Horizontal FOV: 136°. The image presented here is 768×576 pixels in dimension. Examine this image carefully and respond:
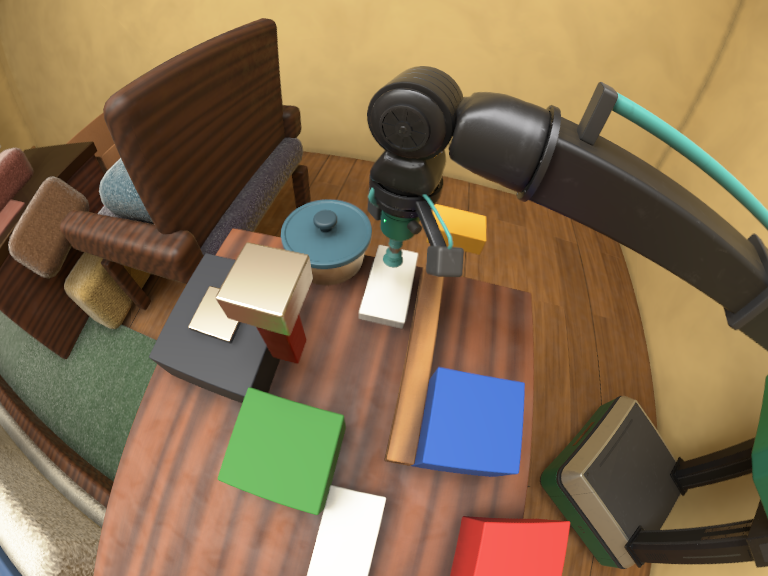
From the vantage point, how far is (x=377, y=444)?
1.096ft

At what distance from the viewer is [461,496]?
0.998 ft

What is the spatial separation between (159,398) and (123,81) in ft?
8.82

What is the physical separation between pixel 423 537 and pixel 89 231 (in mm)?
1104

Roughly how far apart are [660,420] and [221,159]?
209.1 centimetres

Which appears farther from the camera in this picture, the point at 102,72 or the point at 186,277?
the point at 102,72

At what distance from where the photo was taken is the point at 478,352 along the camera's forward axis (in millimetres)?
409

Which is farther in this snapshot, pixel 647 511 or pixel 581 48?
pixel 581 48

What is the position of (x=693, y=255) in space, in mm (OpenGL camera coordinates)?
(263, 28, -183)

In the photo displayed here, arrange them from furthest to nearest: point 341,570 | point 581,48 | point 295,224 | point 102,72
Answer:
point 102,72 → point 581,48 → point 295,224 → point 341,570

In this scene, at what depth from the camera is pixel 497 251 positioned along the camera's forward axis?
62.39 inches

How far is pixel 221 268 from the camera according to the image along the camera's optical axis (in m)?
0.38

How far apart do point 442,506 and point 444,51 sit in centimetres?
172.6

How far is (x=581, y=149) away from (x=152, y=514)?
552 mm

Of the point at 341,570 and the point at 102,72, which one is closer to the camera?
the point at 341,570

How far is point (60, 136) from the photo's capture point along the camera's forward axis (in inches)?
77.26

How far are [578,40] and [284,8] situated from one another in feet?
4.83

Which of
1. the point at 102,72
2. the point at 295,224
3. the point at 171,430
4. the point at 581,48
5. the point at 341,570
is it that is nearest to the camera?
the point at 341,570

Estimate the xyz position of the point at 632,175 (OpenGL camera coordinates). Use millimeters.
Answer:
(178, 81, -174)

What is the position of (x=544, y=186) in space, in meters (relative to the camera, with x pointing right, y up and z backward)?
(0.119, 0.075, -0.211)

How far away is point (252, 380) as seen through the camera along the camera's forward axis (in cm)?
30.3

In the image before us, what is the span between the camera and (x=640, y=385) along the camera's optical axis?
1.20m

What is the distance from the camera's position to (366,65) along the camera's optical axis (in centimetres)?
141.1
